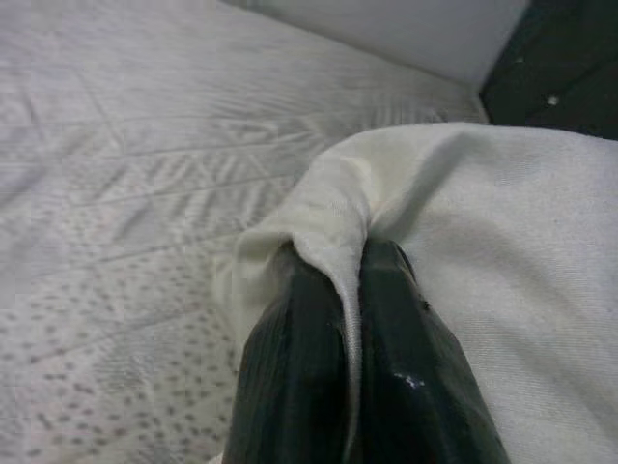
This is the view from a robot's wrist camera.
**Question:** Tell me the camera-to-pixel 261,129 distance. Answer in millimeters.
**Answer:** 741

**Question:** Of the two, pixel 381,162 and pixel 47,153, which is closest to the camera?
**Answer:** pixel 381,162

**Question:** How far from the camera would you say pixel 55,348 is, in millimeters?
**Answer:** 379

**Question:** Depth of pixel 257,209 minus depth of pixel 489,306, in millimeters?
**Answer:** 505

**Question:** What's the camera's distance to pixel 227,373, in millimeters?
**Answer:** 410

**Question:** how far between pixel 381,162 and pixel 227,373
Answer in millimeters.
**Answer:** 361

